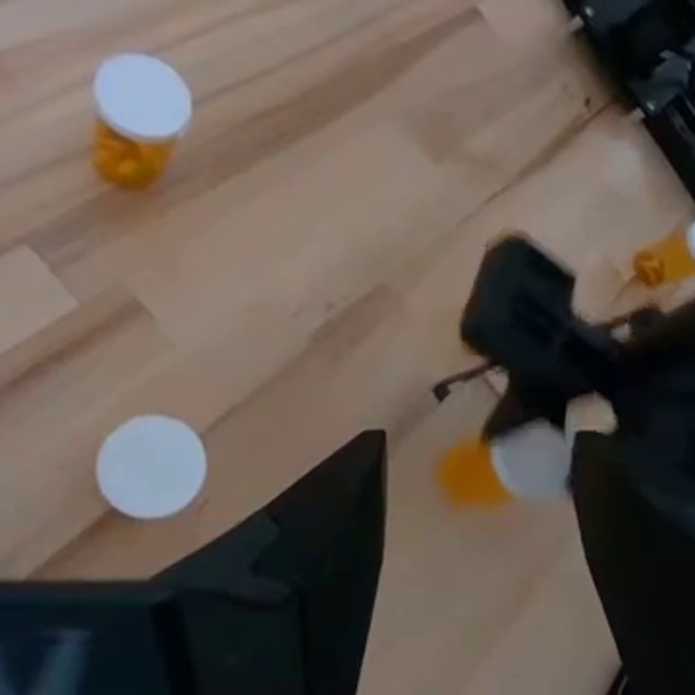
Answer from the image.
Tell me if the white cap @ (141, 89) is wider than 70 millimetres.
Nope.

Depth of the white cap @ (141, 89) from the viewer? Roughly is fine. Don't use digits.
Three hundred nine millimetres.

